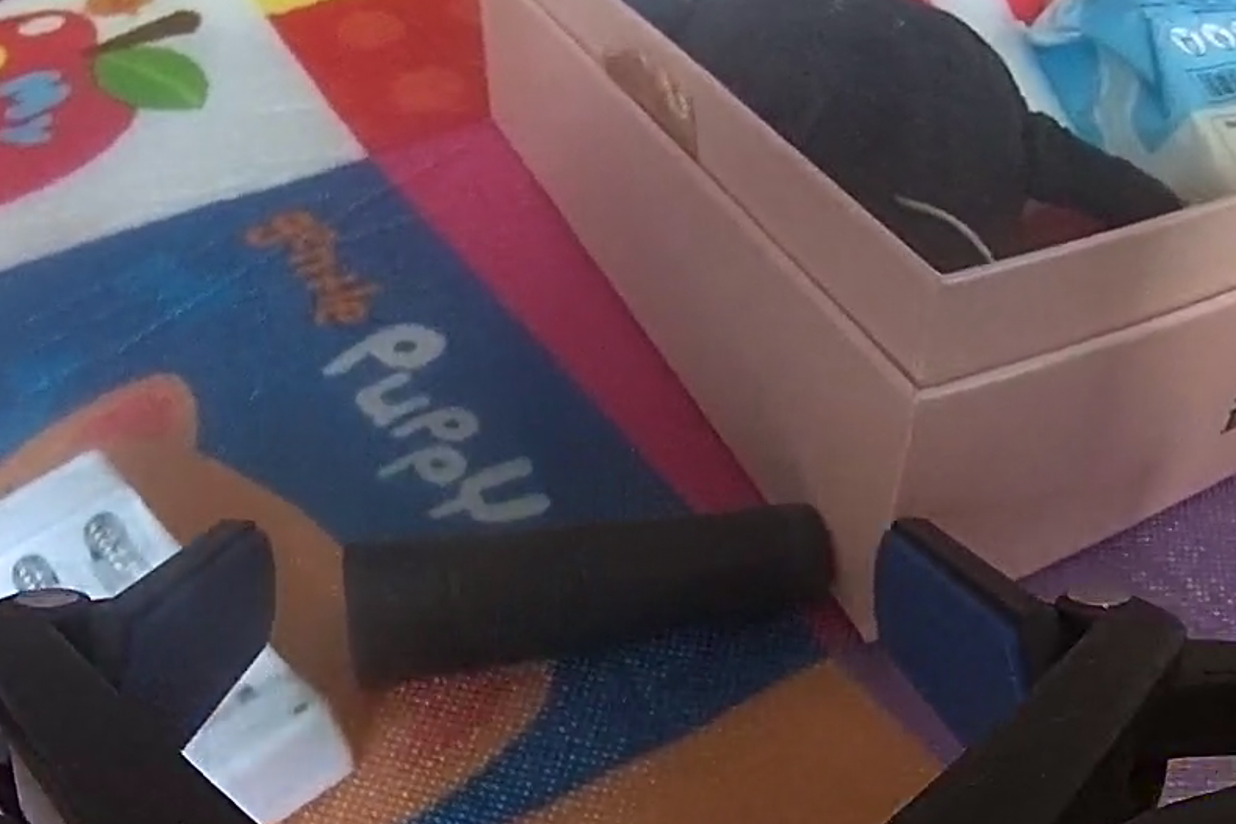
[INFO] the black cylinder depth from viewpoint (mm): 169
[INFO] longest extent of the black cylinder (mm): 75
